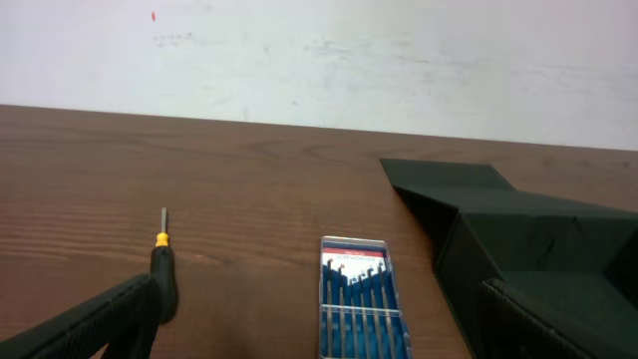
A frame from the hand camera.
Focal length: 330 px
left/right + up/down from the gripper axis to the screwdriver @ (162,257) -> 142 millimetres left; 118 millimetres down
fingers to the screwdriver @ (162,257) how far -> About 244 millimetres
